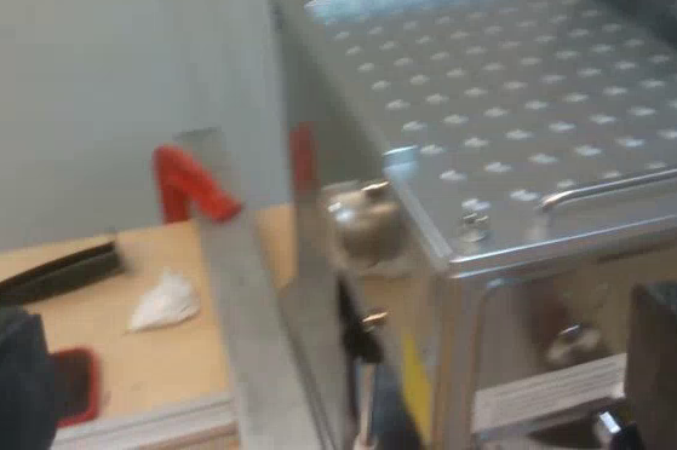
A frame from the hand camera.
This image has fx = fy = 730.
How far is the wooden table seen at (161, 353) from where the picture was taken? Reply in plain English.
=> 601 mm from the camera.
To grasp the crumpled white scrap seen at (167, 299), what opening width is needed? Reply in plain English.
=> Best guess: 39 mm.
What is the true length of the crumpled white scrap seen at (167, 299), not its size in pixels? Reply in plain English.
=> My estimate is 55 mm.
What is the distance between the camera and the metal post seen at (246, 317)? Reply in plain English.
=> It's 567 mm away.
